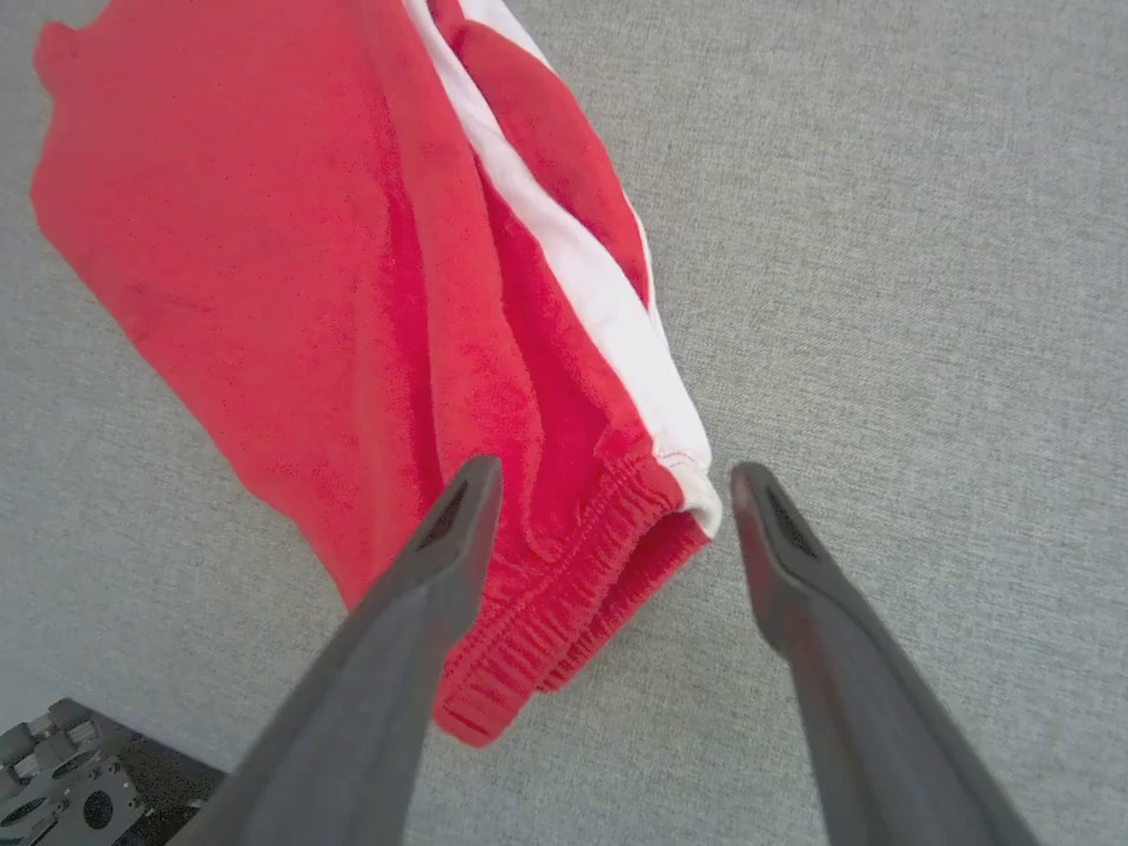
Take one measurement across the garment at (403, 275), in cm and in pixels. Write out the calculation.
Physical size ≈ 16.3 cm
Opposite edges: (208, 432), (589, 127)
Size in the image = sqrt((589 - 208)^2 + (432 - 127)^2) = 488 px
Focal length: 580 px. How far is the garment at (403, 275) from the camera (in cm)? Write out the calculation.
Distance from the camera = focal length * physical size / size in the image = 580 * 16.3 / 488 = 19.4 cm
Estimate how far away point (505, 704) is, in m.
0.134
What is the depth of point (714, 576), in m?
0.164
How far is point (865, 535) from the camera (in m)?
0.158
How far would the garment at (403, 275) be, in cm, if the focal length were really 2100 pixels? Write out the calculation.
Distance from the camera = focal length * physical size / size in the image = 2100 * 16.3 / 488 = 70.1 cm
